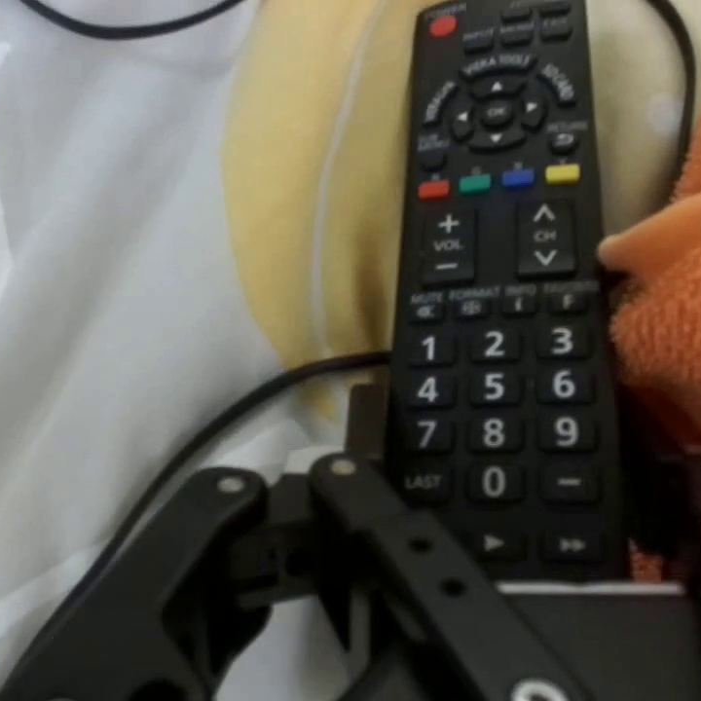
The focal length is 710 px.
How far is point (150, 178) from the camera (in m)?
0.20
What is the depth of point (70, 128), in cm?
20.8
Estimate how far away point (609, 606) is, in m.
0.09
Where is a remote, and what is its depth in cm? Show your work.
Location: (502, 459)
Edges: (397, 300), (600, 285)
Apparent size = sqrt((600 - 397)^2 + (300 - 285)^2) = 204 px
Physical size ≈ 4.7 cm
Distance = focal length * physical size / apparent size = 710 * 4.7 / 204 = 16.4 cm
